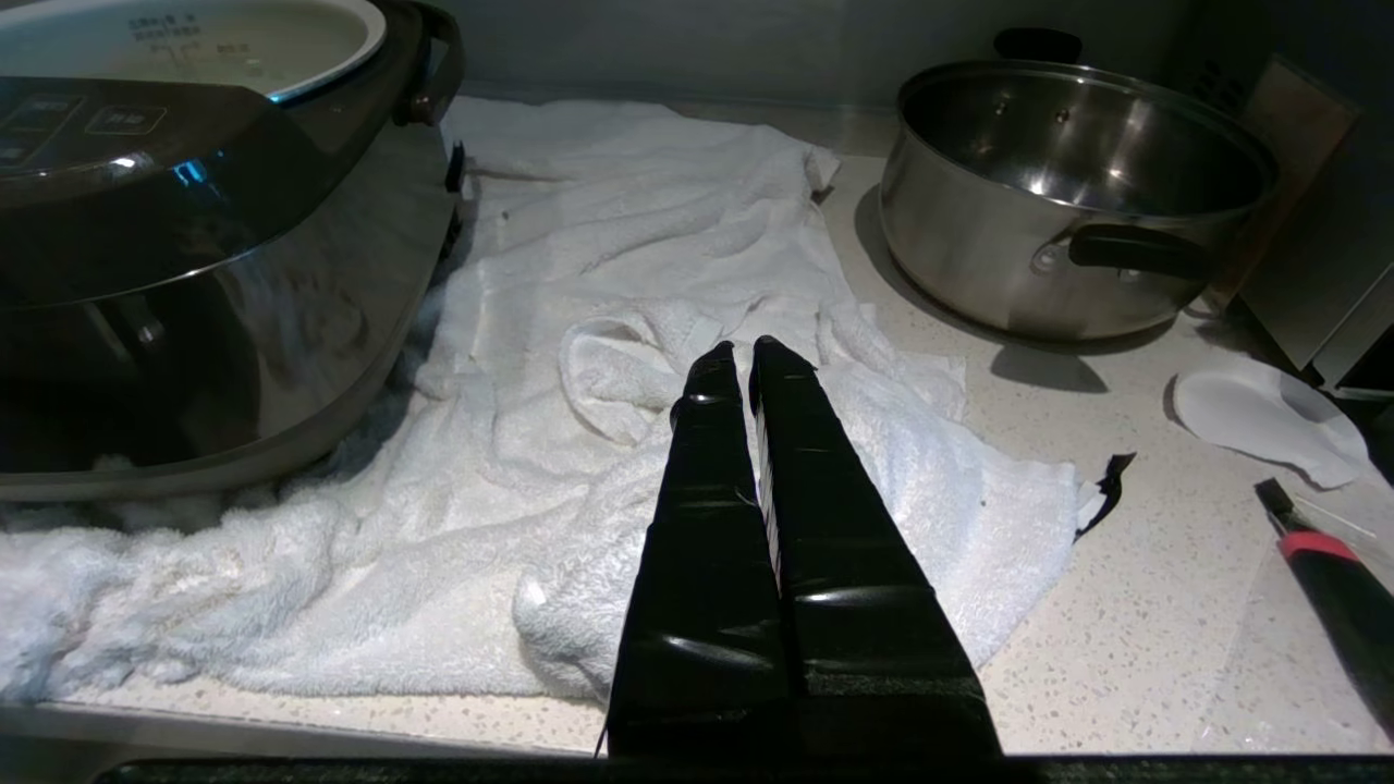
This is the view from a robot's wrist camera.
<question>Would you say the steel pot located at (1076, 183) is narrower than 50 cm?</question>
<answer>yep</answer>
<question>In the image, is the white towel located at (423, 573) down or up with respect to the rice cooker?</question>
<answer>down</answer>
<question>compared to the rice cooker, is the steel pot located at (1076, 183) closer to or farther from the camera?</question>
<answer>farther</answer>
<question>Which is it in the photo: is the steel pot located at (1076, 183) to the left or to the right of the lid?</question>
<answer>right</answer>
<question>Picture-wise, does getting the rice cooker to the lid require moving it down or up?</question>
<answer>up</answer>
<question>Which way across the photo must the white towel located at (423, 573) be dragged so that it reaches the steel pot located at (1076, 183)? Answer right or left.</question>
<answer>right</answer>
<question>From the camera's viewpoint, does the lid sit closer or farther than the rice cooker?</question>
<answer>farther</answer>
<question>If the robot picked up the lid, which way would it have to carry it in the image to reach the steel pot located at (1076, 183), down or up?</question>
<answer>down</answer>
